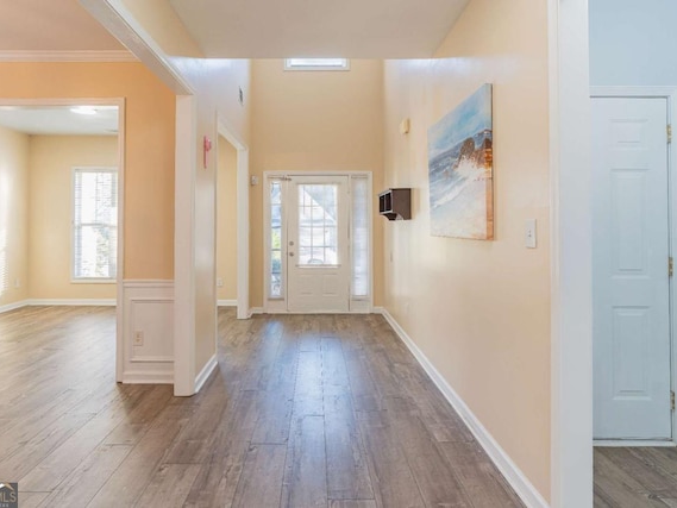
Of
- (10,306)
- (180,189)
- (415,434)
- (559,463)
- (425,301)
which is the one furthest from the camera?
(10,306)

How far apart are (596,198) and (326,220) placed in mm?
4260

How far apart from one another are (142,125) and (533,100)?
2.78m

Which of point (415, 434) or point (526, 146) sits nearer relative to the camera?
point (526, 146)

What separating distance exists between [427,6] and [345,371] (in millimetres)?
2745

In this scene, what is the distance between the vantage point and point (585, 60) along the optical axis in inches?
63.2

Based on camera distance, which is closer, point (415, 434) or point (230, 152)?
point (415, 434)

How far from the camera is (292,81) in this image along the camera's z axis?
6289 mm

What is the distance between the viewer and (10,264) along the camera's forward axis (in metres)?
6.15

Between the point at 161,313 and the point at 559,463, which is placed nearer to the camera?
the point at 559,463

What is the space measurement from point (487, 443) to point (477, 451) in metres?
0.07

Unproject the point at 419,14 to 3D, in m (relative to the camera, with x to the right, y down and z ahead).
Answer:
(0.52, -1.54, 2.71)

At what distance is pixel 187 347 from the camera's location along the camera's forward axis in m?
2.97

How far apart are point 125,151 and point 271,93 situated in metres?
3.49

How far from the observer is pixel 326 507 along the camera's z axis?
1.77 metres

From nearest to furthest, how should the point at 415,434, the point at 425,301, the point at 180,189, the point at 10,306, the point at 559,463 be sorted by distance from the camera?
the point at 559,463, the point at 415,434, the point at 180,189, the point at 425,301, the point at 10,306

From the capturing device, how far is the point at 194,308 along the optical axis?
120 inches

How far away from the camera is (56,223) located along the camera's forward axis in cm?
659

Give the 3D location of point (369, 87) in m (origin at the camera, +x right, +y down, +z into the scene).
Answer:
(0.46, -2.50, 6.32)

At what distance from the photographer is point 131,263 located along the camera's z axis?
3.24 meters

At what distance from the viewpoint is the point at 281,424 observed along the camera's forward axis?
101 inches

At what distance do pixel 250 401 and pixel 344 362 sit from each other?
116 centimetres

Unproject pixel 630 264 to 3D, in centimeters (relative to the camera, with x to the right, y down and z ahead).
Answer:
(162, 6, 241)
